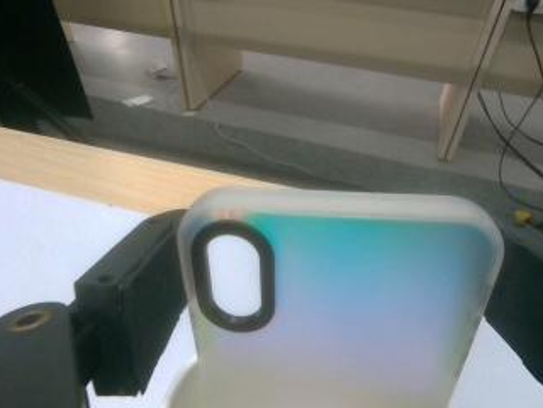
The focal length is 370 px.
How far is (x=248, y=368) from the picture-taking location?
9.4 cm

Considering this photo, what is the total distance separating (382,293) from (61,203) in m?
0.335

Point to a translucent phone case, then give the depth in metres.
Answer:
[343,298], 0.081 metres

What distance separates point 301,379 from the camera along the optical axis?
0.309ft

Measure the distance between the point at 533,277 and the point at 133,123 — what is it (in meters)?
1.851

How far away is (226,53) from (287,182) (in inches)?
37.15

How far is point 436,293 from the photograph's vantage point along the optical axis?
0.078 metres

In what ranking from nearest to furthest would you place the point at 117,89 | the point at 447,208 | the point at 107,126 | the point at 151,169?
the point at 447,208
the point at 151,169
the point at 107,126
the point at 117,89

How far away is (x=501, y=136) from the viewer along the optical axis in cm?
171.1

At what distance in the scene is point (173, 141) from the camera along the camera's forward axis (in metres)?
1.636

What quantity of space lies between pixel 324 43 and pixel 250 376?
1547 millimetres

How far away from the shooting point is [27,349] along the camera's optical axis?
5.8 cm

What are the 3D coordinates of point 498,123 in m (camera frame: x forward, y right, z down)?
(1.802, 1.156, -0.412)

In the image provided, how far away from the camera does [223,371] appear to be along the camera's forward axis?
95 mm

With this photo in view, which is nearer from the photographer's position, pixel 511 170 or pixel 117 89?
pixel 511 170

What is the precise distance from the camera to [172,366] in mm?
233

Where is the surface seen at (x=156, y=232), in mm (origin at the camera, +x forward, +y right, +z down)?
(87, -26, 6)
